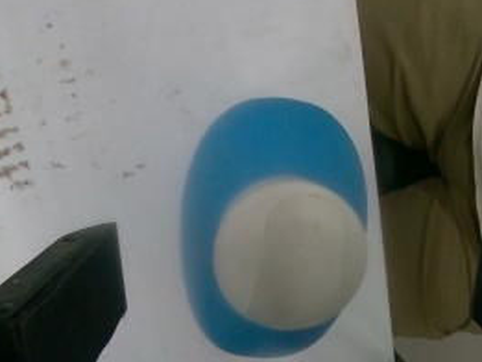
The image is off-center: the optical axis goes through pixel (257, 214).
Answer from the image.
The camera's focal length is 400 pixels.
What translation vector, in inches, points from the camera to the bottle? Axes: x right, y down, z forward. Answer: [0.2, -0.8, 4.0]
